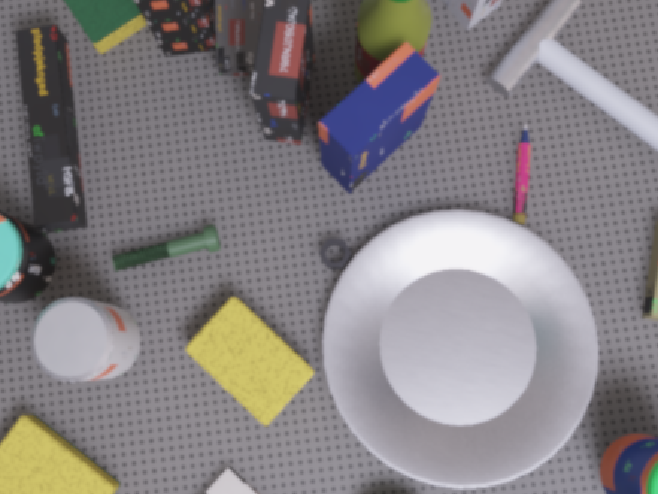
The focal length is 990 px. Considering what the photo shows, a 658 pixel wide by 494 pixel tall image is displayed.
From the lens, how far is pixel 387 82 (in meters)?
0.753

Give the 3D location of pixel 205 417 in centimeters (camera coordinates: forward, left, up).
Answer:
(89.6, 11.1, -15.1)

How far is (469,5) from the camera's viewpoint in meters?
0.882

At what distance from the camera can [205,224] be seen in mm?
915

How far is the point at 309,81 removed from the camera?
909mm

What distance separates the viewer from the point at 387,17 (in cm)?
75.1

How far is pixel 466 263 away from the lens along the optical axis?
0.905m

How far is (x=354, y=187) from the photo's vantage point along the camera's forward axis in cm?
90.5

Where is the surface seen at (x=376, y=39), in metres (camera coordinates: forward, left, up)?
(0.781, -0.038, 0.165)

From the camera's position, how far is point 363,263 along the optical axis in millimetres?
895
